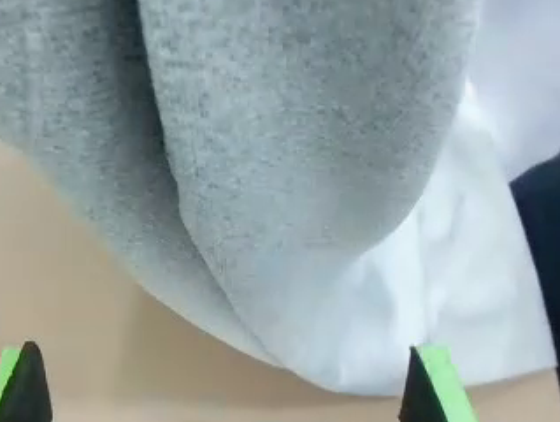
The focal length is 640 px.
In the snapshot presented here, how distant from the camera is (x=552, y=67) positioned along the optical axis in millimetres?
2183

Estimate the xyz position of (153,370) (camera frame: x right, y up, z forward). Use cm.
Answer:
(-7.8, -10.0, 38.4)

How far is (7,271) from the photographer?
1.220 ft

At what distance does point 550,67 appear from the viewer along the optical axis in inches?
85.93

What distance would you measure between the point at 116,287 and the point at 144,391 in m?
0.069

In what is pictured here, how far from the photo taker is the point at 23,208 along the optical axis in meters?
0.392

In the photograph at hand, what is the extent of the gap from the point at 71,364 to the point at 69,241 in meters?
0.081

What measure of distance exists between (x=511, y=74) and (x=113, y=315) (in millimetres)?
1975

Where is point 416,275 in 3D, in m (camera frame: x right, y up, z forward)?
(0.106, -0.050, 0.485)

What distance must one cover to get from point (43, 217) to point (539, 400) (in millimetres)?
413

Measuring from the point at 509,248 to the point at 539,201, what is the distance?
58 millimetres

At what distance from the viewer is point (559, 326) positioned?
51.6 cm

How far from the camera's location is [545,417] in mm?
484

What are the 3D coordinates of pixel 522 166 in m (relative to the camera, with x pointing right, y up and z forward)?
(0.760, 0.134, 1.896)

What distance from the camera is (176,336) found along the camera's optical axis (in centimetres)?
39.8

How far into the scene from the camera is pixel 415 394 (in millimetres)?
128

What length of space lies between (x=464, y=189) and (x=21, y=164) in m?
0.367

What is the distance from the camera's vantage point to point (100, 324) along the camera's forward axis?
38.3 cm
